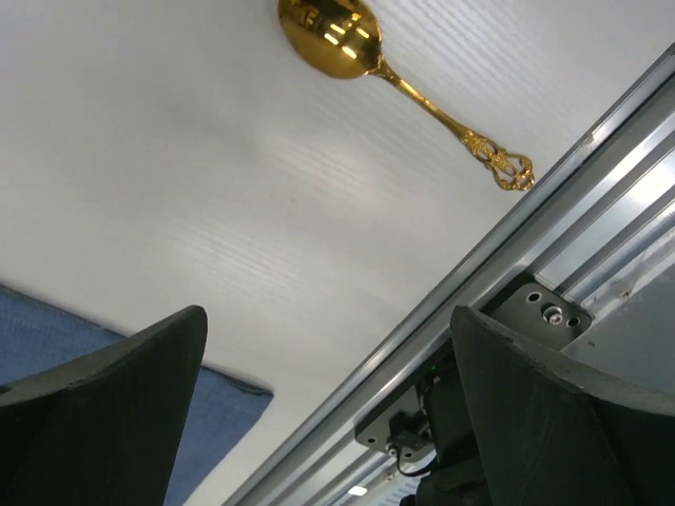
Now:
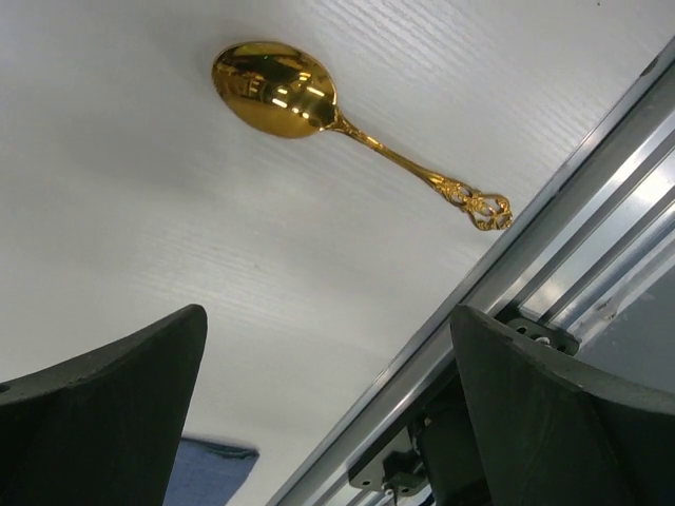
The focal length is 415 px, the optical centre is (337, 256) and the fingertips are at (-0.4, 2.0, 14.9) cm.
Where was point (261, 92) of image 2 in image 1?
[316, 25]
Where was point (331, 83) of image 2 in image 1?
[377, 26]
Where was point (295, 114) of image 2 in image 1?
[344, 53]
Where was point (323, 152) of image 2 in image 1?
[364, 97]
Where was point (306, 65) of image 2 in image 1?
[357, 6]
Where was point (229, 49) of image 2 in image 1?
out of view
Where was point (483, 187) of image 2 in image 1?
[509, 145]
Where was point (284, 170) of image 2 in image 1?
[327, 113]
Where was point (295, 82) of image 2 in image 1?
[347, 21]
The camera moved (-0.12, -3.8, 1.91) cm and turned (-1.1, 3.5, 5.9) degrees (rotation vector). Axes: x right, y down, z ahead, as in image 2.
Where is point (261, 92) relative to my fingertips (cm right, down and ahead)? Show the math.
In image 1: (316, 25)
Lens distortion: small
With the camera's turn undone = (316, 25) rotated by (1.1, -3.5, -5.9) degrees = (266, 18)
Shift in y = 18 − 92 = -74 px
Pixels from centre = 18 − 256 = -238 px
Depth = (focal length × move down − pixels from centre × move ahead) ÷ shift = (415 × (-3.8) − (-238) × 1.91) ÷ (-74) = (-1577 − (-454.58)) ÷ (-74) = -1122.42 ÷ (-74) = 15.2 cm
Right of the camera = (x − centre x) × depth ÷ focal length = (261 − 337) × 15.2 ÷ 415 = -2.8 cm
Down from the camera = (y − centre y) × depth ÷ focal length = (92 − 256) × 15.2 ÷ 415 = -6.0 cm
From the fingertips = (right, down, depth) − fingertips = (-2.8, -6.0, 15.2) − (-0.4, 2.0, 14.9) = (-2.4, -8.0, 0.3) cm
Would the fingertips close on that exact spot? no
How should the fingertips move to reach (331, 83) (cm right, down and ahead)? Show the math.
In image 1: (377, 26)
Lens distortion: small
With the camera's turn undone = (377, 26) rotated by (1.1, -3.5, -5.9) degrees = (327, 14)
Shift in y = 14 − 83 = -69 px
Pixels from centre = 14 − 256 = -242 px
Depth = (focal length × move down − pixels from centre × move ahead) ÷ shift = (415 × (-3.8) − (-242) × 1.91) ÷ (-69) = (-1577 − (-462.22)) ÷ (-69) = -1114.78 ÷ (-69) = 16.2 cm
Right of the camera = (x − centre x) × depth ÷ focal length = (331 − 337) × 16.2 ÷ 415 = -0.2 cm
Down from the camera = (y − centre y) × depth ÷ focal length = (83 − 256) × 16.2 ÷ 415 = -6.8 cm
From the fingertips = (right, down, depth) − fingertips = (-0.2, -6.8, 16.2) − (-0.4, 2.0, 14.9) = (0.2, -8.8, 1.3) cm
Would the fingertips close on that exact spot? no
